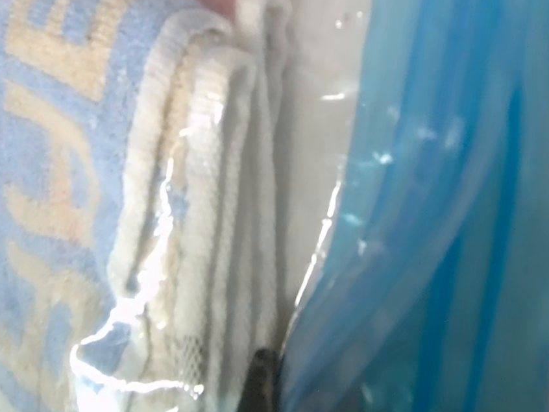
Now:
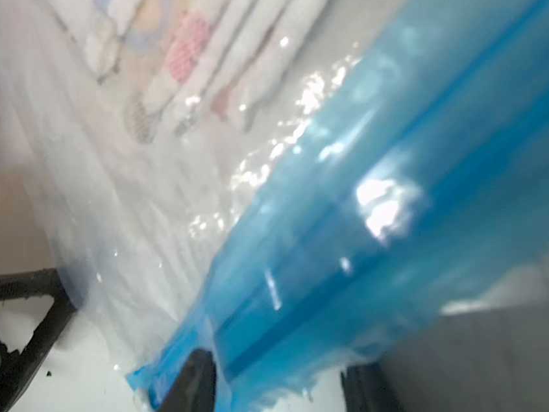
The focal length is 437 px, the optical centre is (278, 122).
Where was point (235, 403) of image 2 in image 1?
out of view
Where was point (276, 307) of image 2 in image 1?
out of view
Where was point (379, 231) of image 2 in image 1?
out of view
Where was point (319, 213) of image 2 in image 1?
out of view
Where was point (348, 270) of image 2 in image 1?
out of view
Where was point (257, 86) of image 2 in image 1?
out of view
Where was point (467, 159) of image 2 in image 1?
out of view
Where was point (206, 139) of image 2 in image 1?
out of view
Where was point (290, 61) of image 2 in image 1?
out of view
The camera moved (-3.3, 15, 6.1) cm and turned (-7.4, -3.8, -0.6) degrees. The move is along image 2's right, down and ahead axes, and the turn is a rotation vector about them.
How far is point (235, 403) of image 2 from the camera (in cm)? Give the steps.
In image 1: out of view, so can't triangulate
Estimated depth ≈ 12.1 cm
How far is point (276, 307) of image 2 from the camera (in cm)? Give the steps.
In image 1: out of view, so can't triangulate
Estimated depth ≈ 10.6 cm
